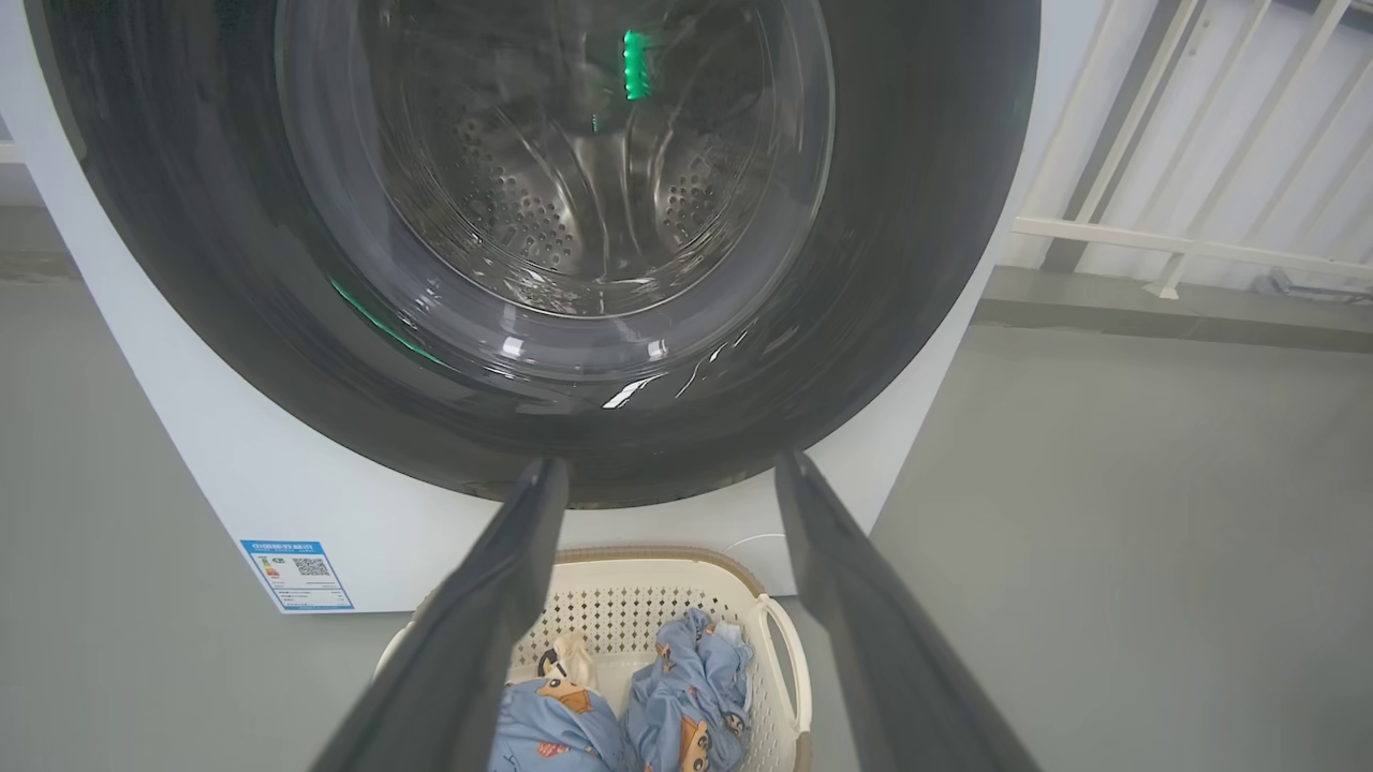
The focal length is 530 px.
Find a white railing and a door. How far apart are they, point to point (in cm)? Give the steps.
White railing: at (1179, 248), depth ≈ 115.8 cm
Door: at (913, 267), depth ≈ 31.5 cm
Offset in the image plane ≈ 101.0 cm
Depth offset = 115.8 - 31.5 = 84.3 cm
Straight-line distance = √(offset in the image plane² + depth offset²) = √(101.0² + 84.3²) = 131.6 cm
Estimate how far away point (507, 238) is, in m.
0.374
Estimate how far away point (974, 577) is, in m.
0.636
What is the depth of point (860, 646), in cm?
7.3
